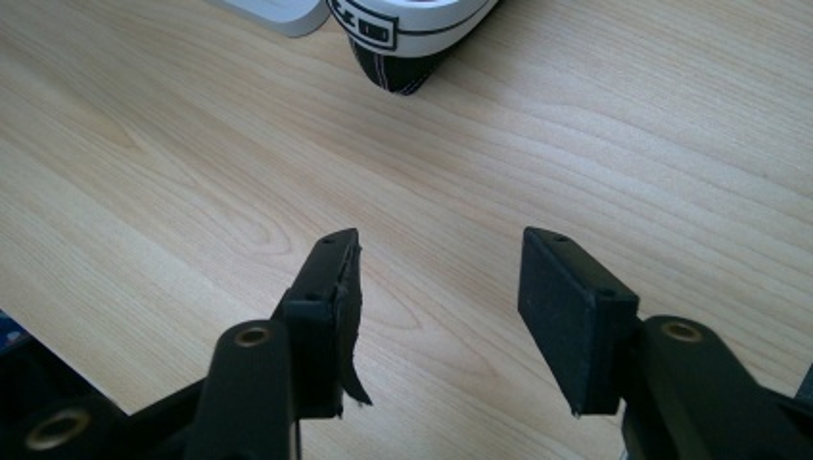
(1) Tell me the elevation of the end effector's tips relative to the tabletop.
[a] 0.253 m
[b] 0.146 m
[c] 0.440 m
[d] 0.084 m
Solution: d
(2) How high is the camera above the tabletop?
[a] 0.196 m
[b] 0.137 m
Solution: a
